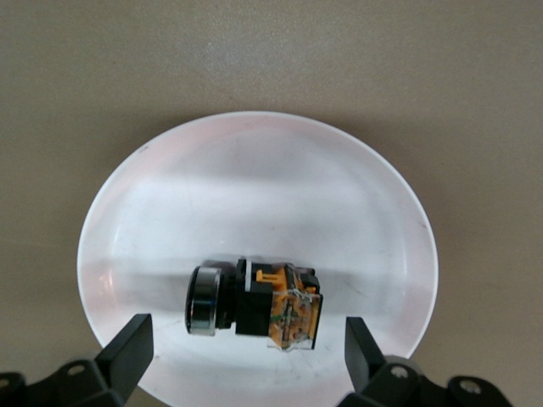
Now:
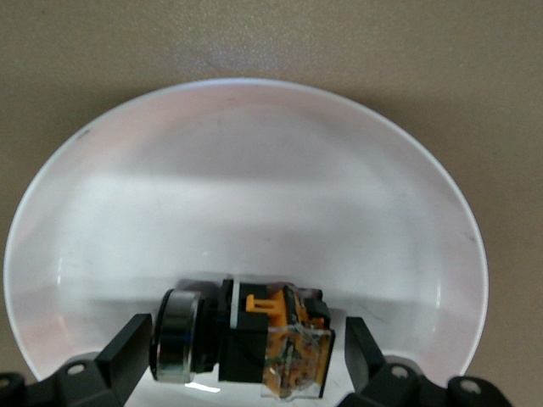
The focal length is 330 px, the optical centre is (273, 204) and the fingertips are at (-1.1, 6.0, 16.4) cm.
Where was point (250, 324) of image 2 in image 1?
[259, 289]
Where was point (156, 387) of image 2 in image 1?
[189, 340]
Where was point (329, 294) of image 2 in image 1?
[320, 271]
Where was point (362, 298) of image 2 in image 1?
[345, 275]
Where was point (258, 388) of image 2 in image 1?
[265, 341]
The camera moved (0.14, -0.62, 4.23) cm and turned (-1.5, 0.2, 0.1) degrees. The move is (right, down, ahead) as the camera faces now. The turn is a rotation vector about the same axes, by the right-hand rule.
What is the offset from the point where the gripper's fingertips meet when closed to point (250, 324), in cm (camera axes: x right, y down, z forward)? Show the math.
Match in image 1: (259, 289)
Lens distortion: small
Corrected for the turn = (259, 289) rotated by (1.5, -0.2, -0.1) degrees = (258, 280)
Disparity in y = 280 - 324 = -44 px
Pixels from centre = 280 - 204 = 76 px
Depth = (focal length * move down - pixels from centre * move ahead) / disparity = (330 * (-0.62) - 76 * 4.23) / (-44) = (-204.6 - 321.48) / (-44) = -526.08 / (-44) = 12.0 cm
Right of the camera = (x - centre x) * depth / focal length = (250 - 273) * 12.0 / 330 = -0.8 cm
Down from the camera = (y - centre y) * depth / focal length = (324 - 204) * 12.0 / 330 = 4.4 cm
From the fingertips = (right, down, depth) - fingertips = (-0.8, 4.4, 12.0) - (-1.1, 6.0, 16.4) = (0.3, -1.6, -4.4) cm
Between the fingers? no
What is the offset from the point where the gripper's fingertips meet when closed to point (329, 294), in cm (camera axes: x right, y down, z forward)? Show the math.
Match in image 1: (320, 271)
Lens distortion: small
Corrected for the turn = (320, 271) rotated by (1.5, -0.2, -0.1) degrees = (319, 262)
Disparity in y = 262 - 294 = -32 px
Pixels from centre = 262 - 204 = 58 px
Depth = (focal length * move down - pixels from centre * move ahead) / disparity = (330 * (-0.62) - 58 * 4.23) / (-32) = (-204.6 - 245.34) / (-32) = -449.94 / (-32) = 14.1 cm
Right of the camera = (x - centre x) * depth / focal length = (329 - 273) * 14.1 / 330 = 2.4 cm
Down from the camera = (y - centre y) * depth / focal length = (294 - 204) * 14.1 / 330 = 3.8 cm
From the fingertips = (right, down, depth) - fingertips = (2.4, 3.8, 14.1) - (-1.1, 6.0, 16.4) = (3.5, -2.2, -2.3) cm
Between the fingers? no
